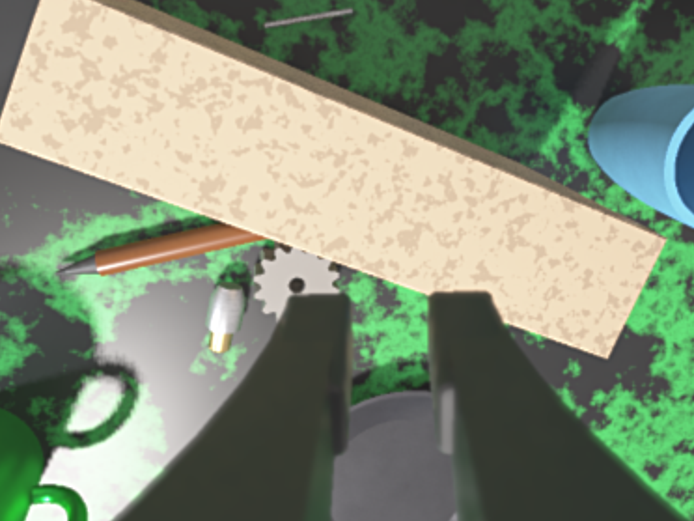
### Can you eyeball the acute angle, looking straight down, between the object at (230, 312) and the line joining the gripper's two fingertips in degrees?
76

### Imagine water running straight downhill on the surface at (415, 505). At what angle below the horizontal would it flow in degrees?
0

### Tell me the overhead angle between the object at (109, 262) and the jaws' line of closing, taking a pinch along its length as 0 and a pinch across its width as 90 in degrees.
9

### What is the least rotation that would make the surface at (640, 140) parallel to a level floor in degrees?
88

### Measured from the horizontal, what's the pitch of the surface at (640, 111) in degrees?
86

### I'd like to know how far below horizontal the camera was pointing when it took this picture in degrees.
71

